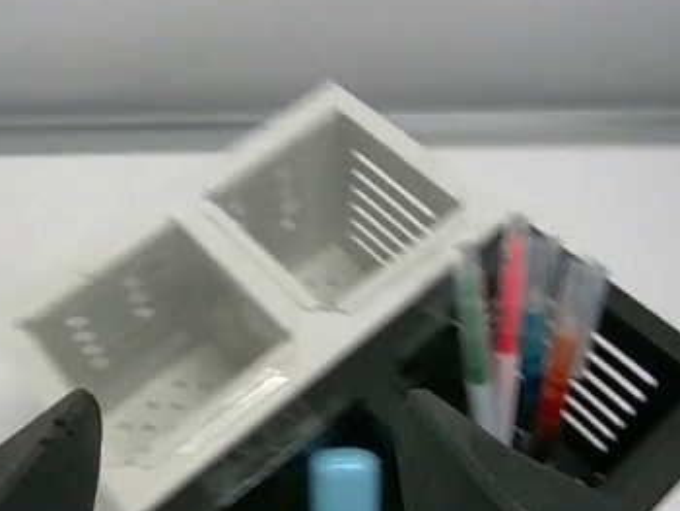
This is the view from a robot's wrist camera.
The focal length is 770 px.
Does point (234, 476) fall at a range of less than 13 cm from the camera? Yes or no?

No.

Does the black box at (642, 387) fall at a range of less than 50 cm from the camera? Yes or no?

Yes.

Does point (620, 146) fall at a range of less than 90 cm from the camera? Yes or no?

Yes.

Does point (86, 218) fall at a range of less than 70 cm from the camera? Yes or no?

Yes.

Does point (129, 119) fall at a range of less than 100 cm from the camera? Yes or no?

Yes.

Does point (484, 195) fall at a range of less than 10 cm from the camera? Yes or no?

No.

